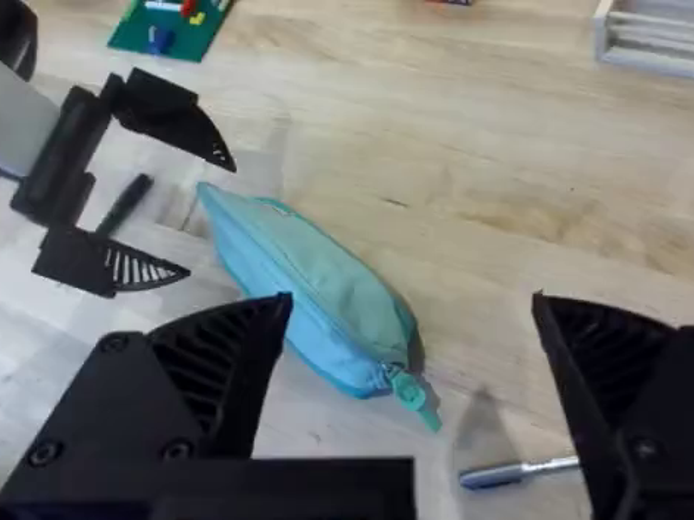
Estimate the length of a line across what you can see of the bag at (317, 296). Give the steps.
Actual size ≈ 25.7 cm
Opposite edges: (198, 188), (437, 405)
Size in pixels = √((437 − 198)² + (405 − 188)²) = 323 px
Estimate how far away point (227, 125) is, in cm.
58.4
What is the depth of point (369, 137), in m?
0.52
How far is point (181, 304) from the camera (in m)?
0.51
